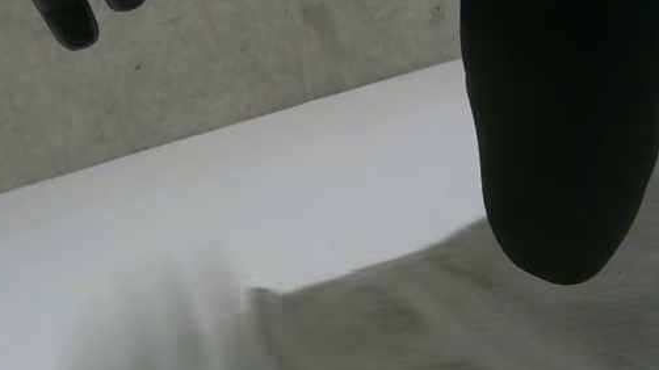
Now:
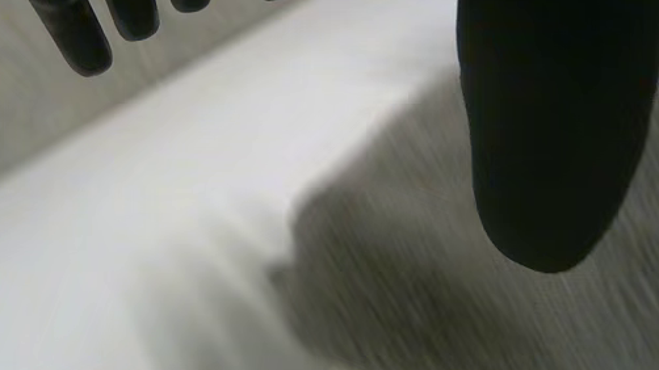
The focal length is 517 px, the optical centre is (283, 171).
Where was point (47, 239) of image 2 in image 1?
[204, 203]
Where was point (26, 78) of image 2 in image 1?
[202, 62]
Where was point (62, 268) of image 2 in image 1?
[222, 229]
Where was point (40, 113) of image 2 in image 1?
[203, 97]
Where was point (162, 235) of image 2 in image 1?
[329, 221]
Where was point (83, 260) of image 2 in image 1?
[245, 227]
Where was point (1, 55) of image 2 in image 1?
[189, 37]
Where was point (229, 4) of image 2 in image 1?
[393, 43]
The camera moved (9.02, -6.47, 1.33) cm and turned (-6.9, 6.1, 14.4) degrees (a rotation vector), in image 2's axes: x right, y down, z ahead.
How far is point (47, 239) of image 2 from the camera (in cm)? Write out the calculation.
In image 1: (204, 203)
Lens distortion: small
Without the rotation = (204, 203) rotated by (6.9, -6.1, -14.4) degrees = (150, 167)
Parallax in x = 150 - 47 = 103 px
Pixels from centre = 150 - 283 = -133 px
Depth = (focal length * move right - pixels from centre * move ahead) / parallax = (517 * 9.02 - (-133) * 1.33) / 103 = (4663.34 - (-176.89)) / 103 = 4840.23 / 103 = 47.0 cm
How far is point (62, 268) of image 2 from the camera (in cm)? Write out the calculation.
In image 1: (222, 229)
Lens distortion: small
Without the rotation = (222, 229) rotated by (6.9, -6.1, -14.4) degrees = (175, 188)
Parallax in x = 175 - 62 = 113 px
Pixels from centre = 175 - 283 = -108 px
Depth = (focal length * move right - pixels from centre * move ahead) / parallax = (517 * 9.02 - (-108) * 1.33) / 113 = (4663.34 - (-143.64)) / 113 = 4806.98 / 113 = 42.5 cm
